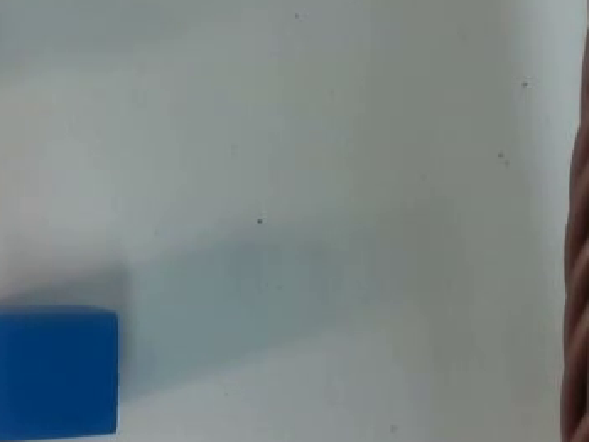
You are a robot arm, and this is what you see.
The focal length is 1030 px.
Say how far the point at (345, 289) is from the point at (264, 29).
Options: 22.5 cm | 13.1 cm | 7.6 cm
7.6 cm

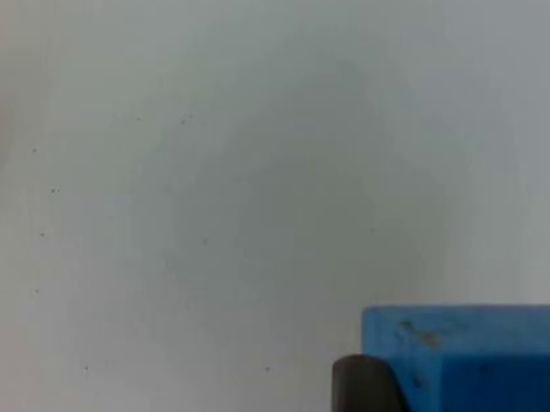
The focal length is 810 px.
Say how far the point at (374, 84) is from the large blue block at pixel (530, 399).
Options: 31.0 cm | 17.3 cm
31.0 cm

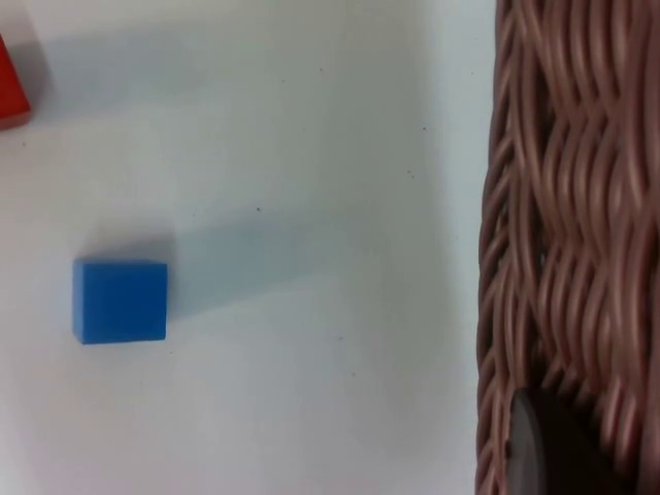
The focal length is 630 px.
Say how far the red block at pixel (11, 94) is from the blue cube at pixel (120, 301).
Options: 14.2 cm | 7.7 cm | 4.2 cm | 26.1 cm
7.7 cm

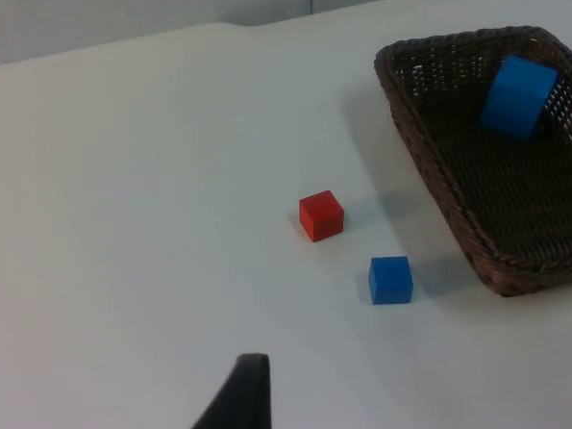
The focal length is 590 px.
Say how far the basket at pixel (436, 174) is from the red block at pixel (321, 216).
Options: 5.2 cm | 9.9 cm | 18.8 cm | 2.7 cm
9.9 cm

